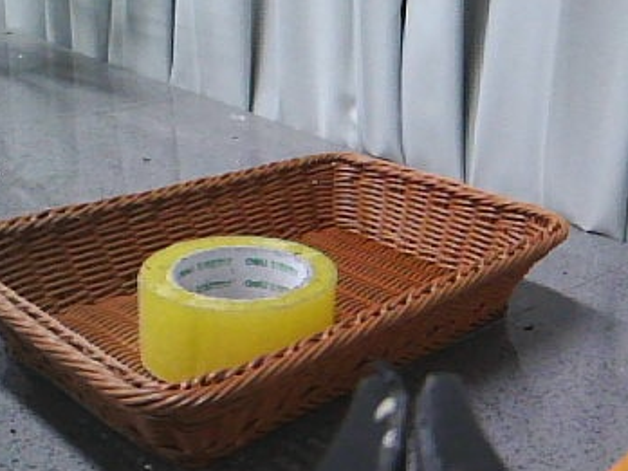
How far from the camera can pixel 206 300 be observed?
0.468 meters

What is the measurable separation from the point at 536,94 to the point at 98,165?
1.408 ft

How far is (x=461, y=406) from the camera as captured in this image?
100 mm

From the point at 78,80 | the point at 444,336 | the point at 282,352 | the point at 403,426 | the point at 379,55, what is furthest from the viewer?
the point at 78,80

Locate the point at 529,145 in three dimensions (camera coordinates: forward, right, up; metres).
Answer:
(0.793, 0.197, 0.083)

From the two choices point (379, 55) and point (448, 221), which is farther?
point (379, 55)

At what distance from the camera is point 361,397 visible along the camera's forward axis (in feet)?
0.345

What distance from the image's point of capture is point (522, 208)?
23.94 inches

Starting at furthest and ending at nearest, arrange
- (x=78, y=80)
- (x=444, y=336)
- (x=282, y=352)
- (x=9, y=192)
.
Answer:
(x=78, y=80), (x=9, y=192), (x=444, y=336), (x=282, y=352)

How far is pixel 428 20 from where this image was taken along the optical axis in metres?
0.838

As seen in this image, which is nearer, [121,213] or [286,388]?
[286,388]

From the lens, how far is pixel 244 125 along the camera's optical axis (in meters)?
1.063

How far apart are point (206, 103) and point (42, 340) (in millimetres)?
758

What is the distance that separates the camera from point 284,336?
0.466 meters

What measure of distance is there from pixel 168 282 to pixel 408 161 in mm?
480

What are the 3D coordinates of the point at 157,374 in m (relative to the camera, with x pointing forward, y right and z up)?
(0.492, -0.083, -0.074)

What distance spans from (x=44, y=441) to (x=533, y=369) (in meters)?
0.281

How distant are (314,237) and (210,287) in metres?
0.184

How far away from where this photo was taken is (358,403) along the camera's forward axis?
103 mm

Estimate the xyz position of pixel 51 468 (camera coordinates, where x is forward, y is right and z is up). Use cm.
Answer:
(44.6, -12.4, -11.1)

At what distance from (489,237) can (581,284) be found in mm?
93

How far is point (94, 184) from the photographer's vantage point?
838mm

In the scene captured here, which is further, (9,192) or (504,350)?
(9,192)
